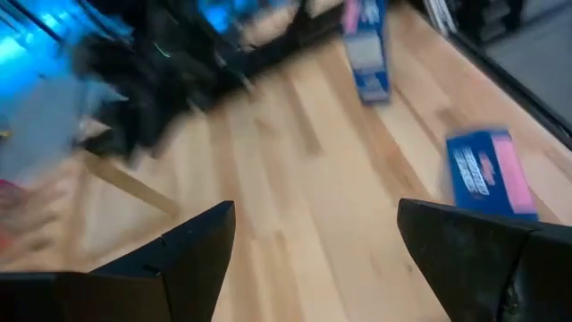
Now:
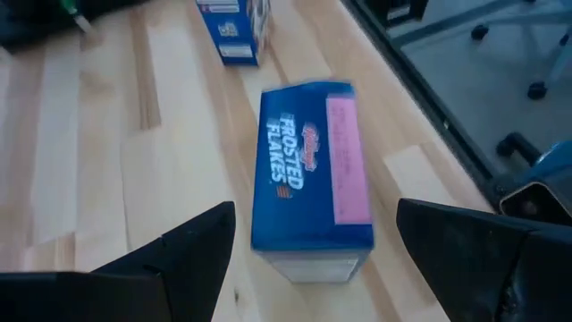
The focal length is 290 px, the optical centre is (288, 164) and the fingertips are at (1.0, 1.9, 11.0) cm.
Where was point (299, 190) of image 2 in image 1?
[487, 196]
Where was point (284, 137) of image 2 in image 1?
[470, 166]
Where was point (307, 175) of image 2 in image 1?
[491, 188]
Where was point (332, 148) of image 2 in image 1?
[503, 172]
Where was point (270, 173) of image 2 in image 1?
[465, 187]
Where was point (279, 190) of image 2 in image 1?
[474, 196]
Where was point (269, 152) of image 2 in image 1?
[461, 175]
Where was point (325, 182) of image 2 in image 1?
[502, 190]
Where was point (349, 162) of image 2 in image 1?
[515, 179]
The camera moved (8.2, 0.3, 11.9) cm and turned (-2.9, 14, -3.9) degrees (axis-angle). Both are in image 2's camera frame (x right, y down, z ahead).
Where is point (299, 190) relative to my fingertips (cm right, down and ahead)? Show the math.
Match in image 1: (487, 196)
Lens distortion: small
Without the rotation = (487, 196) rotated by (2.9, -14, 3.9) degrees = (394, 188)
Shift in x = 394 - 299 = 95 px
Pixels from centre = 394 - 288 = 106 px
Depth = (focal length × move right - pixels from centre × move ahead) / shift = (290 × 8.2 - 106 × 11.9) / 95 = (2378 - 1261.4) / 95 = 1116.6 / 95 = 11.8 cm
Right of the camera = (x - centre x) × depth / focal length = (299 - 288) × 11.8 / 290 = 0.4 cm
Down from the camera = (y - centre y) × depth / focal length = (190 - 164) × 11.8 / 290 = 1.1 cm
Offset = (right, down, depth) - fingertips = (0.4, 1.1, 11.8) - (1.0, 1.9, 11.0) = (-0.6, -0.8, 0.8) cm
Is that point where the fingertips would close? maybe
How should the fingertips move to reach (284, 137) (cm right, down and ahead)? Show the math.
Match in image 1: (470, 166)
Lens distortion: small
Without the rotation = (470, 166) rotated by (2.9, -14, 3.9) degrees = (383, 161)
Shift in x = 383 - 284 = 99 px
Pixels from centre = 383 - 288 = 95 px
Depth = (focal length × move right - pixels from centre × move ahead) / shift = (290 × 8.2 - 95 × 11.9) / 99 = (2378 - 1130.5) / 99 = 1247.5 / 99 = 12.6 cm
Right of the camera = (x - centre x) × depth / focal length = (284 - 288) × 12.6 / 290 = -0.2 cm
Down from the camera = (y - centre y) × depth / focal length = (137 - 164) × 12.6 / 290 = -1.2 cm
Offset = (right, down, depth) - fingertips = (-0.2, -1.2, 12.6) - (1.0, 1.9, 11.0) = (-1.2, -3.1, 1.6) cm
Is that point where the fingertips would close? no
